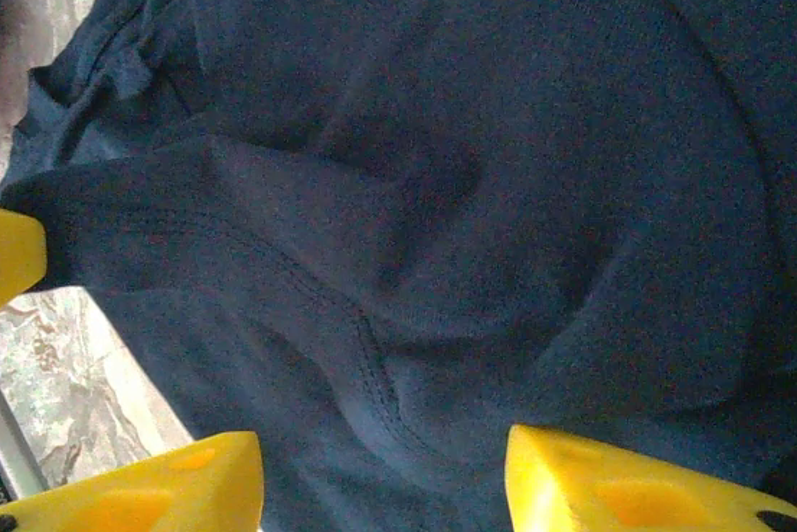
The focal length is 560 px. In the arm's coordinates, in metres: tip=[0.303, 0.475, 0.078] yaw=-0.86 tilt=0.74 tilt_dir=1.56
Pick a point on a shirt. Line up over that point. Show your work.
Shirt: at (376, 371)
Going straight down, the gripper lands at: (448, 419)
Gap right in the picture ≈ -0.022 m
Gap up in the picture ≈ 0.005 m
Picture right, in the arm's axes = (cos(yaw), sin(yaw)) = (cos(-0.86), sin(-0.86)) = (0.652, -0.758)
Picture up, in the arm's axes = (-sin(yaw), cos(yaw)) = (0.758, 0.652)
Move = gap right × picture right + gap up × picture up = -0.022 × (0.652, -0.758) + 0.005 × (0.758, 0.652) = (-0.011, 0.020) m
Goal = tip + move = (0.303, 0.475) + (-0.011, 0.020) = (0.292, 0.495) m
Length of the move = √((-0.011)² + 0.020²) = 0.023 m
Lined up already (within 0.02 m)? 0.023 ≥ 0.02, so no
